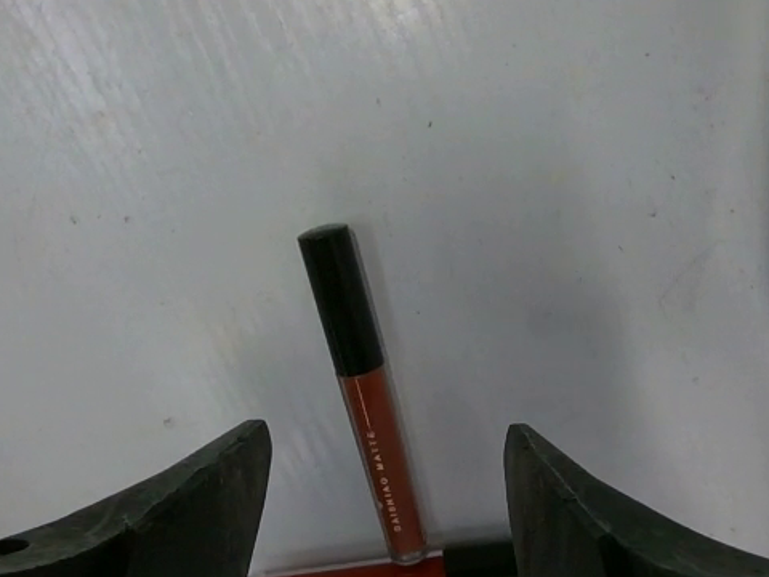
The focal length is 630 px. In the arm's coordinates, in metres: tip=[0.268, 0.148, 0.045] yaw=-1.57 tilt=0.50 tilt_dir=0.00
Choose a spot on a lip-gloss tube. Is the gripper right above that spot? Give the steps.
Lip-gloss tube: pixel (327, 252)
Where the gripper would land: (387, 394)
Gap right in the image: about -0.014 m
Gap up in the image: about 0.039 m
Image right, in the arm's axes = (cos(yaw), sin(yaw)) = (cos(-1.57), sin(-1.57)) = (0.001, -1.000)
Image up, in the arm's axes = (-sin(yaw), cos(yaw)) = (1.000, 0.001)
Move = gap right * image right + gap up * image up = -0.014 * (0.001, -1.000) + 0.039 * (1.000, 0.001) = (0.039, 0.014) m
Goal = tip + move = (0.268, 0.148) + (0.039, 0.014) = (0.307, 0.162) m
Length of the move = sqrt(0.039^2 + 0.014^2) = 0.041 m
Lined up (within 0.02 m)? 0.041 >= 0.02, so no
